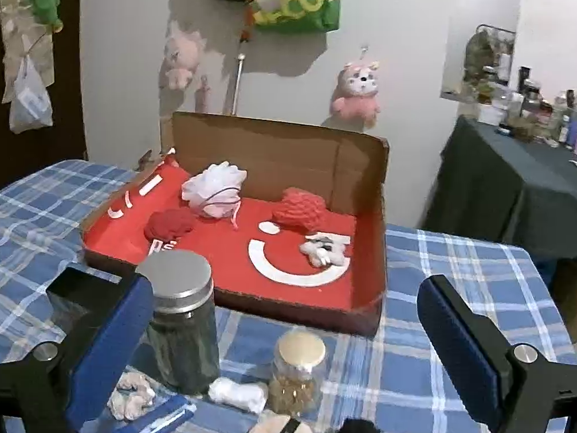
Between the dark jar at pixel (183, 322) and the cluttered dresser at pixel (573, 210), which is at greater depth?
the cluttered dresser
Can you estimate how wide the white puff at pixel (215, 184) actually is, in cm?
about 8.9 cm
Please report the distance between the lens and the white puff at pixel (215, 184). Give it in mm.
about 514 mm
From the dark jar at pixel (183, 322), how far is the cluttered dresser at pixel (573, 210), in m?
about 0.936 m
